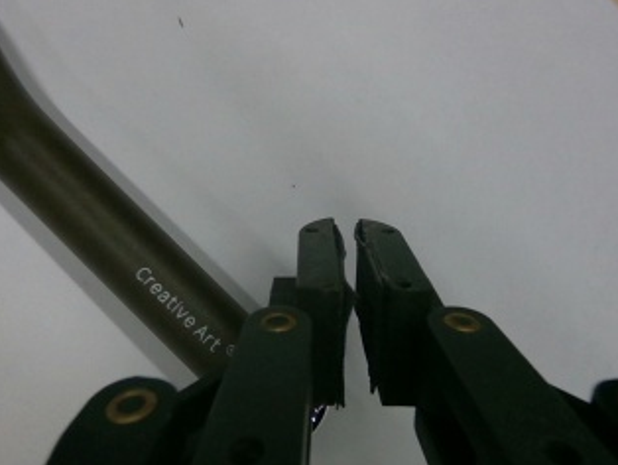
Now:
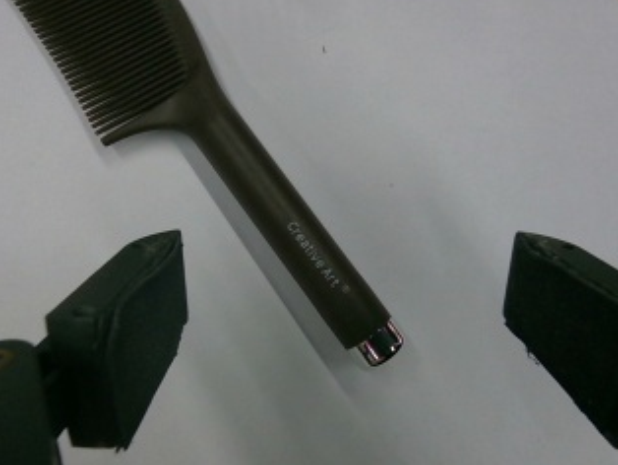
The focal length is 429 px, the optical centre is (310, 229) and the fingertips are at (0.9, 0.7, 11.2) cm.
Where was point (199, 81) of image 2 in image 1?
out of view
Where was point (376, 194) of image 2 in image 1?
[274, 201]
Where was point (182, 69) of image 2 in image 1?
out of view
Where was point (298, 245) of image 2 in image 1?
[154, 299]
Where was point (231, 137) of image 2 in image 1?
[40, 156]
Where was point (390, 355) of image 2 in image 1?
[320, 418]
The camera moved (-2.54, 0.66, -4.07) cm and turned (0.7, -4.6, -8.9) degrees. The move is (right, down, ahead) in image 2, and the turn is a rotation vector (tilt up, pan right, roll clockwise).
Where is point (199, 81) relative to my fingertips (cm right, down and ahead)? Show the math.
Same point in image 1: out of view, so can't triangulate
Estimated depth ≈ 15.2 cm
Right of the camera = (x − centre x) × depth / focal length = (199 − 310) × 15.2 / 429 = -3.9 cm
Down from the camera = (y − centre y) × depth / focal length = (81 − 229) × 15.2 / 429 = -5.2 cm
From the fingertips = (right, down, depth) − fingertips = (-3.9, -5.2, 15.2) − (0.9, 0.7, 11.2) = (-4.8, -5.9, 4.0) cm
Would the fingertips close on that exact spot? no
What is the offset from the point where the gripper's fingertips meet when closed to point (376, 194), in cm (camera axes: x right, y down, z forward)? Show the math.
Same point in image 1: (274, 201)
Lens distortion: small
Without the rotation = (274, 201) rotated by (-0.7, 4.6, 8.9) degrees = (313, 204)
Parallax in x = 313 − 376 = -63 px
Pixels from centre = 313 − 310 = 3 px
Depth = (focal length × move right − pixels from centre × move ahead) / parallax = (429 × (-2.54) − 3 × (-4.07)) / (-63) = (-1089.66 − (-12.21)) / (-63) = -1077.45 / (-63) = 17.1 cm
Right of the camera = (x − centre x) × depth / focal length = (376 − 310) × 17.1 / 429 = 2.6 cm
Down from the camera = (y − centre y) × depth / focal length = (194 − 229) × 17.1 / 429 = -1.4 cm
From the fingertips = (right, down, depth) − fingertips = (2.6, -1.4, 17.1) − (0.9, 0.7, 11.2) = (1.7, -2.1, 5.9) cm
Would the fingertips close on that exact spot? no
